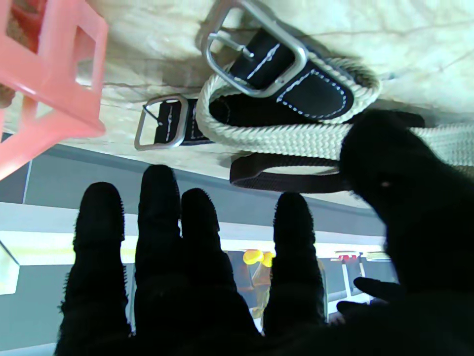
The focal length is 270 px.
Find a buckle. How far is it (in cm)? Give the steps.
Location: (216, 35)
Edge pixels: (212, 18), (288, 81)
Apparent size = √((288 - 212)² + (81 - 18)²) = 99 px
Real size ≈ 4.6 cm
Depth = focal length × real size / apparent size = 270 × 4.6 / 99 = 12.5 cm
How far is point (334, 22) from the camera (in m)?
0.117
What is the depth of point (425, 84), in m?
0.159
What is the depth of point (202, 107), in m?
0.145
